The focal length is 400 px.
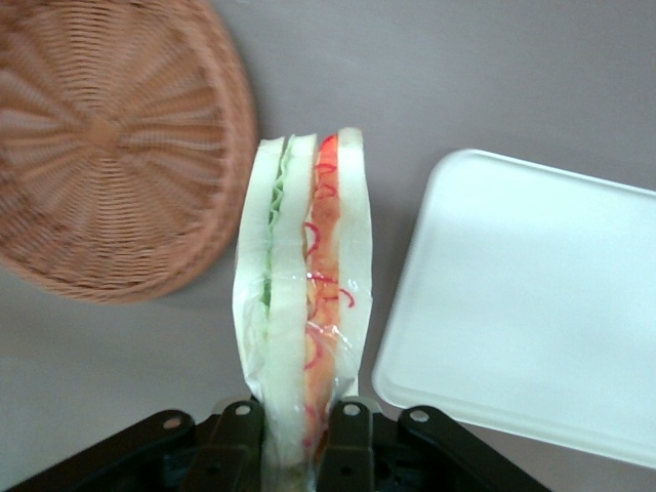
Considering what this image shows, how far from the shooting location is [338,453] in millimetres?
91

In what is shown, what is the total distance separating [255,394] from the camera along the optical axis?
0.425 ft

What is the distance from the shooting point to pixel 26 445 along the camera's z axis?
48.4 centimetres

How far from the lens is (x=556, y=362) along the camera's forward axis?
1.288 feet

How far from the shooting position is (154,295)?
348 millimetres

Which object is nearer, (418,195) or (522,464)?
(418,195)

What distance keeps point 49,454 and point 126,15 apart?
0.504 m

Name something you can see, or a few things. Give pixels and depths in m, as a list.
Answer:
- reddish-brown wicker basket (104, 154): 0.361 m
- cream tray (533, 298): 0.376 m
- sandwich (304, 287): 0.140 m

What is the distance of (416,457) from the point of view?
0.104 m

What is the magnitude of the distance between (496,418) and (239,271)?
0.380 metres

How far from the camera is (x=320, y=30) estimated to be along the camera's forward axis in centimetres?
32.7

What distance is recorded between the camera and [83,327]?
43.0cm

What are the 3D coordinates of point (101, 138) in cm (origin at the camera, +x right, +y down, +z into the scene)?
(-20.7, -10.2, 35.8)

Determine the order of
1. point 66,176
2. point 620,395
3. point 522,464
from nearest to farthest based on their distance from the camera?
point 66,176
point 620,395
point 522,464

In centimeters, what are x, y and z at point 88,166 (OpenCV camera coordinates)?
(-22.4, -7.9, 36.6)

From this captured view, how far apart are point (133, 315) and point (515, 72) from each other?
0.430 metres

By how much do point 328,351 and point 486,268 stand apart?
28.2 centimetres

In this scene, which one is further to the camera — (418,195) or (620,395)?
(620,395)
